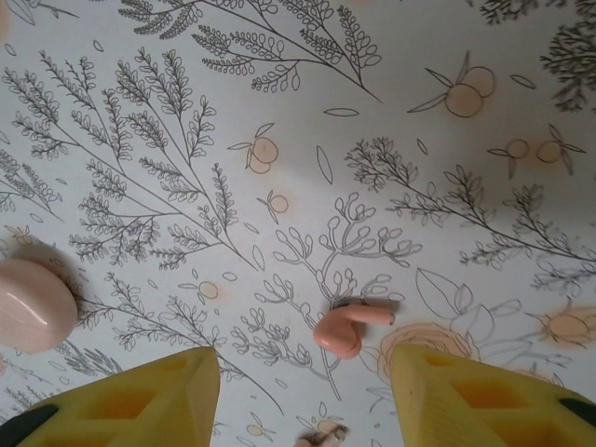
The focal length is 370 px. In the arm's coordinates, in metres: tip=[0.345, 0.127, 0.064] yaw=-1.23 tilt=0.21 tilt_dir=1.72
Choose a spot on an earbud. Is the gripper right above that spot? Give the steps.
Earbud: pixel (336, 334)
Where the gripper would land: (331, 262)
Gap right in the image ≈ 0.004 m
Gap up in the image ≈ -0.026 m
Image right, in the arm's axes = (cos(yaw), sin(yaw)) = (cos(-1.23), sin(-1.23)) = (0.334, -0.942)
Image up, in the arm's axes = (-sin(yaw), cos(yaw)) = (0.942, 0.334)
Move = gap right × image right + gap up × image up = 0.004 × (0.334, -0.942) + (-0.026) × (0.942, 0.334) = (-0.023, -0.012) m
Goal = tip + move = (0.345, 0.127) + (-0.023, -0.012) = (0.322, 0.115) m
Distance to move = √((-0.023)² + (-0.012)²) = 0.026 m
Lined up (within 0.02 m)? 0.026 ≥ 0.02, so no
